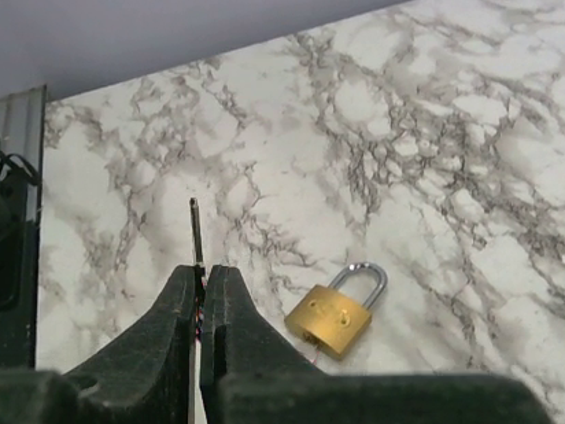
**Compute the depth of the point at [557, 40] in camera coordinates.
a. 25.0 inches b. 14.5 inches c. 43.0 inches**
a

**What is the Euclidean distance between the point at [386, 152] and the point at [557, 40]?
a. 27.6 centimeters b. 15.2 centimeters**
a

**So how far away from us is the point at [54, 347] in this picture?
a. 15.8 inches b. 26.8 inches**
a

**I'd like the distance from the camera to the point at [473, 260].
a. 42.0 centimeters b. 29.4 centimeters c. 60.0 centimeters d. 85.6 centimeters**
a

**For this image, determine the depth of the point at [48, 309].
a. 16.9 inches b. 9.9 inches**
a

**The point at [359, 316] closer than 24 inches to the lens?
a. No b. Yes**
b

